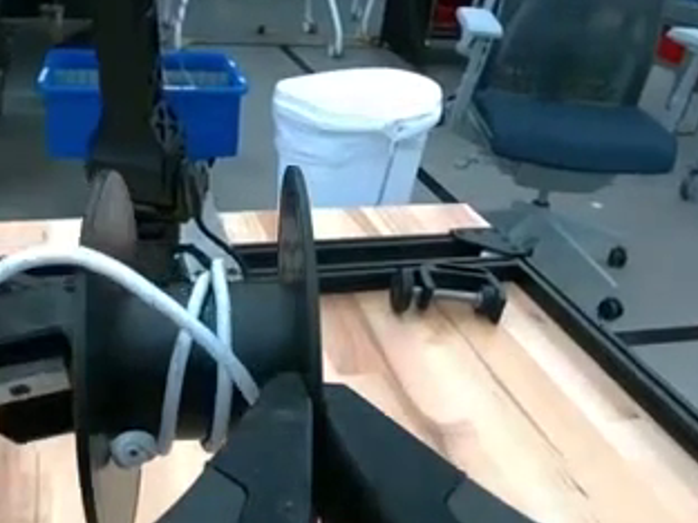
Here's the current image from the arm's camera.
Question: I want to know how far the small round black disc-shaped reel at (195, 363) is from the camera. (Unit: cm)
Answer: 12.2 centimetres

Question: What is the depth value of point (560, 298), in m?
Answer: 0.703 metres

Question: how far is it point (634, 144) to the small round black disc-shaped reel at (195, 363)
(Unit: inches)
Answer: 81.4 inches

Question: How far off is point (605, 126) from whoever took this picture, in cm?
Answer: 212.5 centimetres

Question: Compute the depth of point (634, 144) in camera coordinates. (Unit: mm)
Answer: 2018 millimetres

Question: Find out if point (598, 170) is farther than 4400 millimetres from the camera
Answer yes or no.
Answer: no

